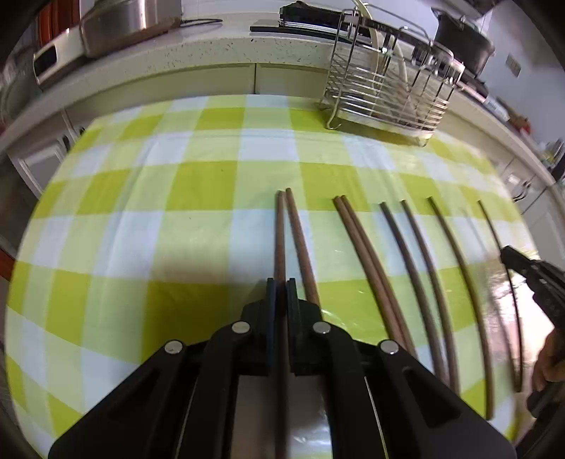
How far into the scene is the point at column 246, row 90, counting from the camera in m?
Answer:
0.275 m
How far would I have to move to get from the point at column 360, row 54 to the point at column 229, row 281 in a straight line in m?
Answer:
0.288 m
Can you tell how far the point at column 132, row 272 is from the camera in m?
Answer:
0.127 m
